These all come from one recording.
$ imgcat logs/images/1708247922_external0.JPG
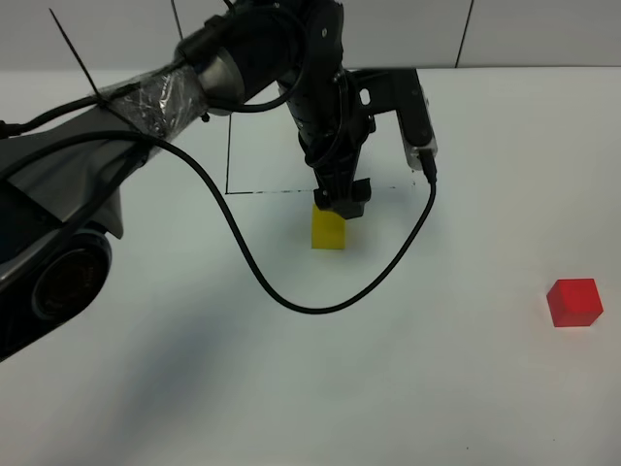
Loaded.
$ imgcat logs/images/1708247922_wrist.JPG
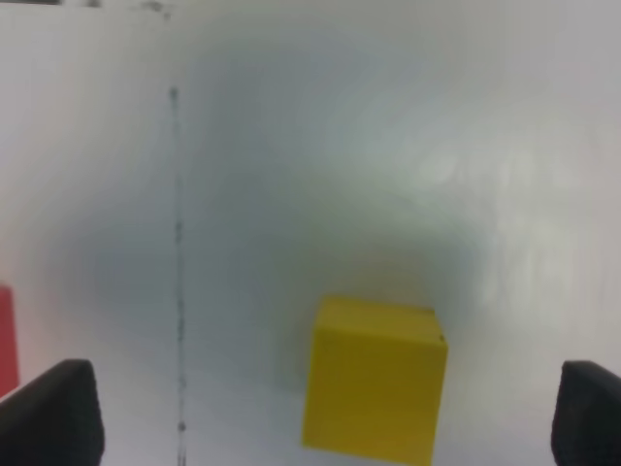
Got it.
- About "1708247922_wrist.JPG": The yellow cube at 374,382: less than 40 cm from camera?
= Yes.
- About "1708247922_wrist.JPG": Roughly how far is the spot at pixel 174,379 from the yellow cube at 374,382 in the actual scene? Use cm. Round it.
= 9
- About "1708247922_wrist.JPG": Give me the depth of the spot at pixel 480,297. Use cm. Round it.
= 22
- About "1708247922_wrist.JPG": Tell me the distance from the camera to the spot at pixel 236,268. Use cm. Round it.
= 23
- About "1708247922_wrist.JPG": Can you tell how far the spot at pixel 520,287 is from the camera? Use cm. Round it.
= 22
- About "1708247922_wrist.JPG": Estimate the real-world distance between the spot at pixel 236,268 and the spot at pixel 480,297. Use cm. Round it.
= 9
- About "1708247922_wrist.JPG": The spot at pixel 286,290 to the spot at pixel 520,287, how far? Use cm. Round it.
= 9
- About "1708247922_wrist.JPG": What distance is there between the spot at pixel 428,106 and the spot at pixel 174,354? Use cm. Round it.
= 14
